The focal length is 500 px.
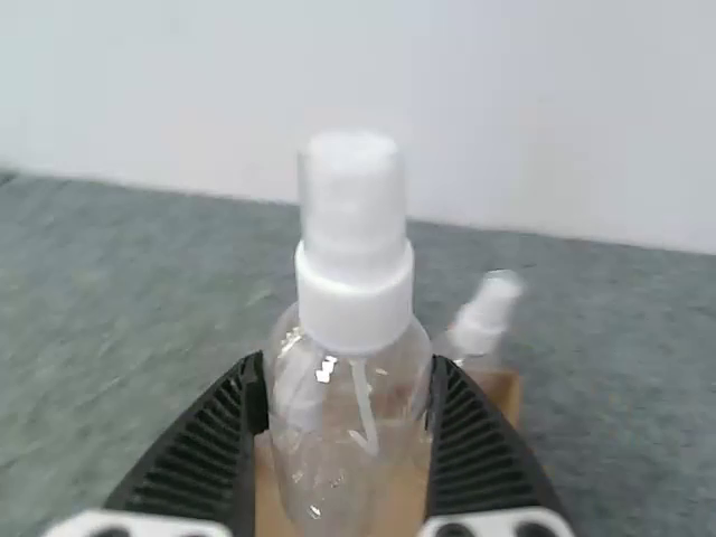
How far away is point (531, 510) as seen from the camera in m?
0.077

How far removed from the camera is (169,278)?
42.4 cm

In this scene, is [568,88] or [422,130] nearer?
[568,88]

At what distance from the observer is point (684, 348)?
1.286 feet

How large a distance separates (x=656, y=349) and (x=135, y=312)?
0.406m

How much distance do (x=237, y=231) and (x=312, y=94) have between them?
142mm

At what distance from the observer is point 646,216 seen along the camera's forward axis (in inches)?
17.75

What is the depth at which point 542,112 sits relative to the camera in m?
0.395

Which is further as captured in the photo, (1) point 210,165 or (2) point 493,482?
(1) point 210,165

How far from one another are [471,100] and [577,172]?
0.114m

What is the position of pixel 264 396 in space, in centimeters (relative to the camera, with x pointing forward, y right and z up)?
(12.0, -2.5, -3.0)

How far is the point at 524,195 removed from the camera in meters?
0.454

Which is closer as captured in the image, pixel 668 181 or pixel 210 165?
pixel 668 181

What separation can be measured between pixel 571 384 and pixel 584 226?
16.7cm

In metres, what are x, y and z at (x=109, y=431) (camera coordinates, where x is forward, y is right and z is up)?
(0.332, -0.170, -0.106)

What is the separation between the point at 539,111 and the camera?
1.294 ft

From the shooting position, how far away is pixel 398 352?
11.5cm
